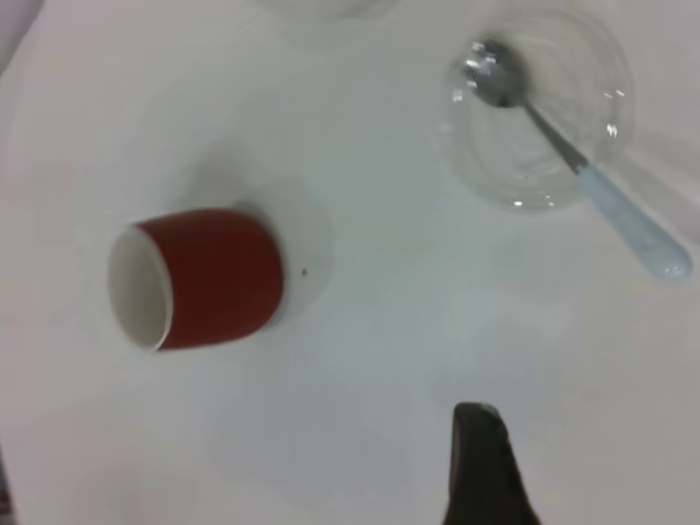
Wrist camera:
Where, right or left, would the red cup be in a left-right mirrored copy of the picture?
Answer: Right
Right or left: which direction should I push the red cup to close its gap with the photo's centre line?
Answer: Right
